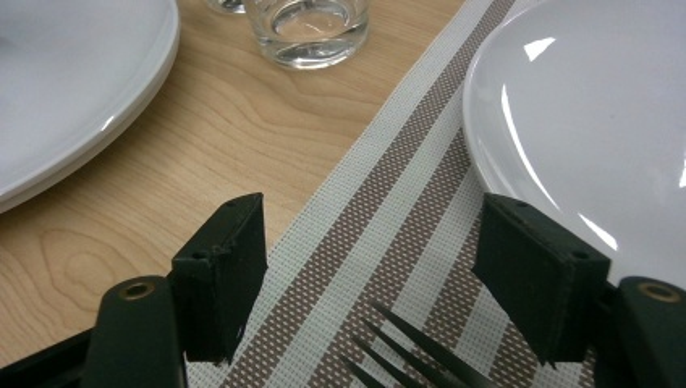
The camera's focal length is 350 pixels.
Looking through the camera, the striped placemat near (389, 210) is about 13.7 centimetres away.
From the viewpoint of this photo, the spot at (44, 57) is 20.3 centimetres away.
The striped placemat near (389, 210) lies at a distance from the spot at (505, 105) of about 7.0 centimetres.
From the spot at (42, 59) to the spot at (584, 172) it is 28.5 centimetres.
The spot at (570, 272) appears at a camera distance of 6.2 centimetres.
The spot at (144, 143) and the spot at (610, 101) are 21.4 centimetres apart.
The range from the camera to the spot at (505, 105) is 15.1 centimetres.
